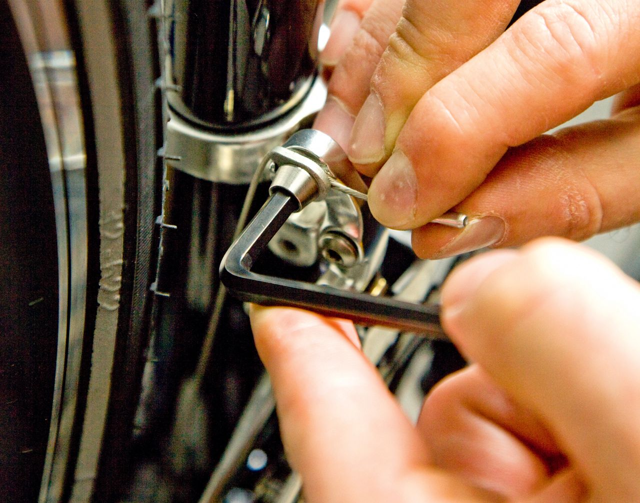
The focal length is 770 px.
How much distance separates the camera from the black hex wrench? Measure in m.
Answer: 0.136 meters
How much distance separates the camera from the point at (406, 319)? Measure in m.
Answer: 0.129 meters
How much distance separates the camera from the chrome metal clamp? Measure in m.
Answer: 0.166 meters
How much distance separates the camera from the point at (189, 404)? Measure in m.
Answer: 0.199 meters
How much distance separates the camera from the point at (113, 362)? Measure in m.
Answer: 0.158 meters
